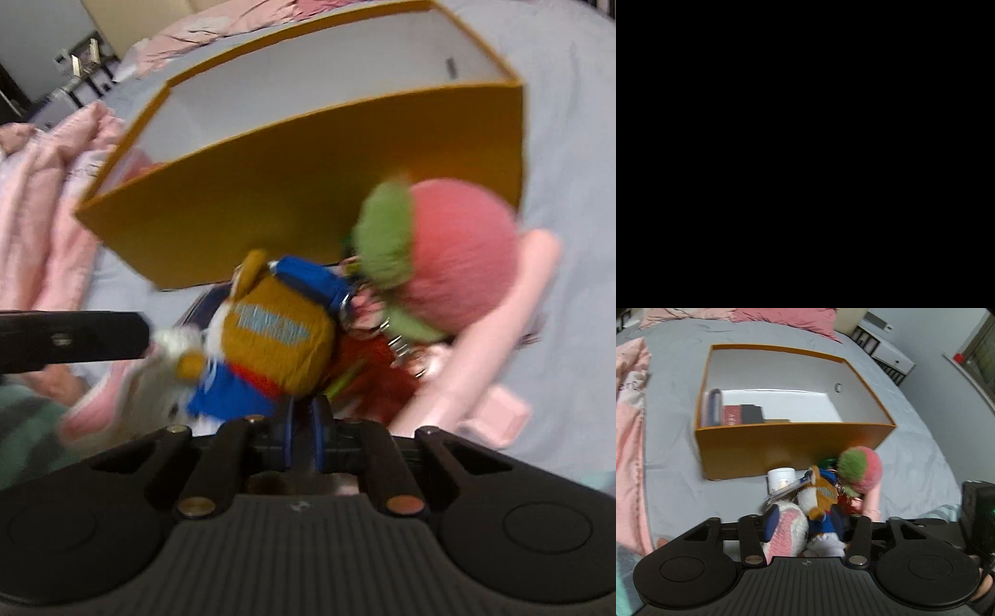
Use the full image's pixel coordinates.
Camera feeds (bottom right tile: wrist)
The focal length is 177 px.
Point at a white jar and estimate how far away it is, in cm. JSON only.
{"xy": [781, 477], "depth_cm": 25.8}
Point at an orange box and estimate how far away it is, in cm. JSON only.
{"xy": [781, 447], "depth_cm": 22.6}
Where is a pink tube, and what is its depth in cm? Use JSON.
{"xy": [872, 497], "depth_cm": 28.8}
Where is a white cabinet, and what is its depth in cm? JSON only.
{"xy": [888, 353], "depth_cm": 104.3}
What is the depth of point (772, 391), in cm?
38.7
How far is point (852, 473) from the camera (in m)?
0.27
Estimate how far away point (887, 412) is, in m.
0.29
